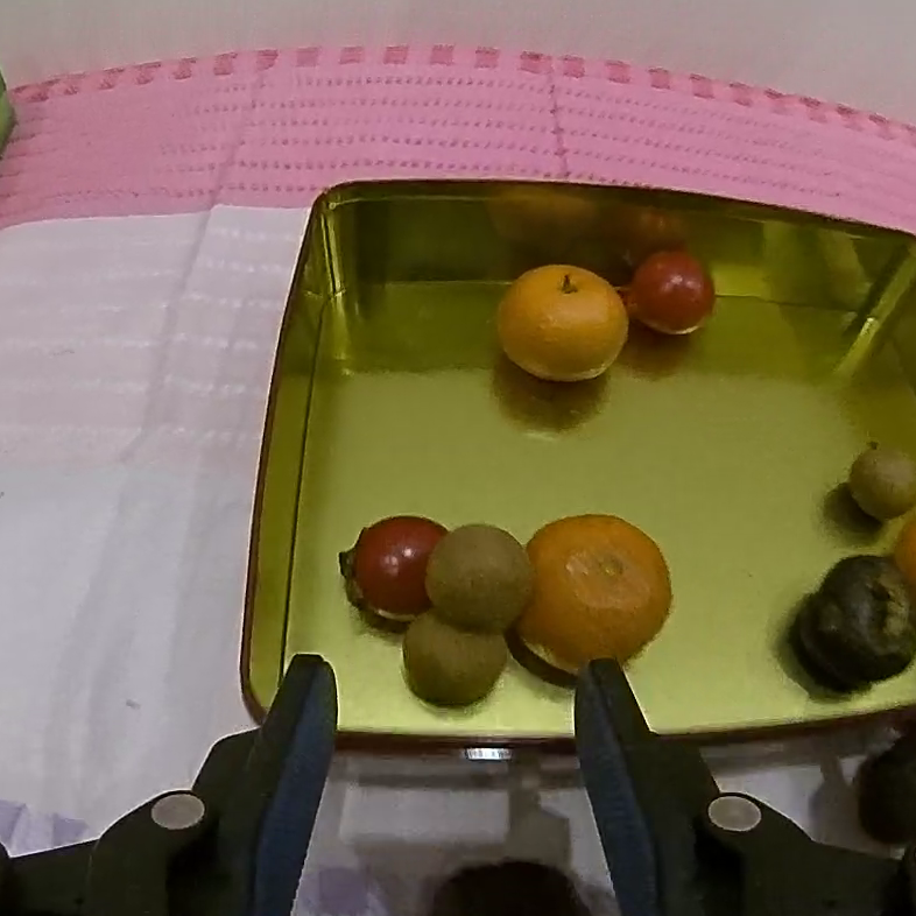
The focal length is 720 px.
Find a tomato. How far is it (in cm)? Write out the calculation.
Pixel: (397, 564)
Edges: (383, 616), (405, 517)
Span in pixels = sqrt((405 - 383)^2 + (616 - 517)^2) = 101 px
Real span: about 2.6 cm
Distance = focal length * real span / span in pixels = 720 * 2.6 / 101 = 18.5 cm
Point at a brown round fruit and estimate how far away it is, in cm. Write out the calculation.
Pixel: (453, 656)
Edges: (402, 649), (496, 679)
Span in pixels = sqrt((496 - 402)^2 + (679 - 649)^2) = 99 px
Real span: about 2.4 cm
Distance = focal length * real span / span in pixels = 720 * 2.4 / 99 = 17.5 cm
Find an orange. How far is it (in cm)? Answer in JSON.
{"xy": [594, 589], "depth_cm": 17.1}
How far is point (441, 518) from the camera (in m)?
0.214
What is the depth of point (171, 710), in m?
0.181
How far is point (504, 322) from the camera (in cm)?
22.8
